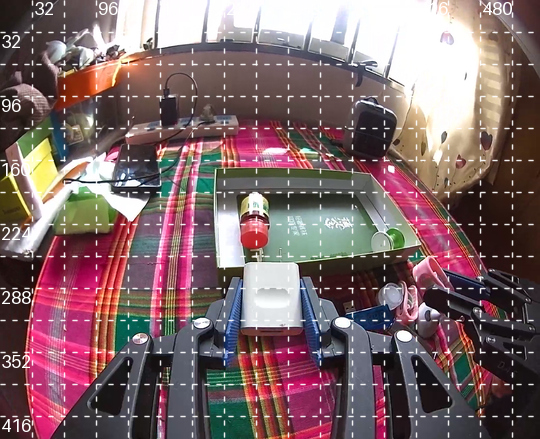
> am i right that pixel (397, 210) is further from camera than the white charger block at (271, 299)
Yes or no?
yes
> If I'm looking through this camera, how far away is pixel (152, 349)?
62 mm
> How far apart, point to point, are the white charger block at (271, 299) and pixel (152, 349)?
63 mm
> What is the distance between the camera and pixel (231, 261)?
199 mm
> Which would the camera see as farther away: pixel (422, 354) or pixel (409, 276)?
pixel (409, 276)
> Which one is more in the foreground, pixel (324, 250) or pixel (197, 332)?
pixel (197, 332)
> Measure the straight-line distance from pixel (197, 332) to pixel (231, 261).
129 mm
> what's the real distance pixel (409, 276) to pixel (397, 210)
92 mm
